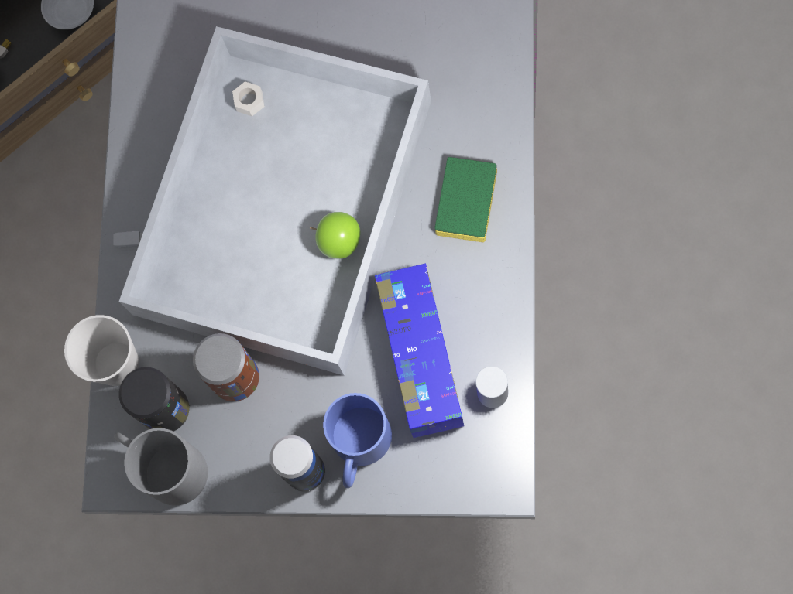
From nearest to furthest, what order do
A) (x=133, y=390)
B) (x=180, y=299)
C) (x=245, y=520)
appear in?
1. (x=133, y=390)
2. (x=180, y=299)
3. (x=245, y=520)

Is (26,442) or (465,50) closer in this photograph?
(465,50)

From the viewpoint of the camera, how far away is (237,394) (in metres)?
2.031

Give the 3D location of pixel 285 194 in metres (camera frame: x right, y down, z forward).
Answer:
(-0.151, -0.140, 2.139)

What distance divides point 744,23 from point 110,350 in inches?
64.40

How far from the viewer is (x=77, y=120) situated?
126.69 inches

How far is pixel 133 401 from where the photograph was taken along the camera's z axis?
1960 millimetres

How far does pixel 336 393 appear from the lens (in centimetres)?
206.8

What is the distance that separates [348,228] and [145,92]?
0.374 m

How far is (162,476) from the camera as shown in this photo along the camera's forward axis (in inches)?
80.86

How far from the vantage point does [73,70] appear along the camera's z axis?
2804 millimetres

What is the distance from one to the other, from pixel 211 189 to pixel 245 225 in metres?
0.071

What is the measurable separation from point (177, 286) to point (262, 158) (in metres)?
0.212

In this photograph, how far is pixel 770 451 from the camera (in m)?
2.944

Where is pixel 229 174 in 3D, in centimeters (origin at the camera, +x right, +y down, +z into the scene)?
(-22.8, -16.8, 215.2)

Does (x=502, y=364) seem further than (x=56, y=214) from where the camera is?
No

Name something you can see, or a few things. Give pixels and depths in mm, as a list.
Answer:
- sponge [465,199]: 2089 mm
- cup [101,350]: 2103 mm

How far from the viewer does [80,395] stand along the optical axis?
307.3 centimetres
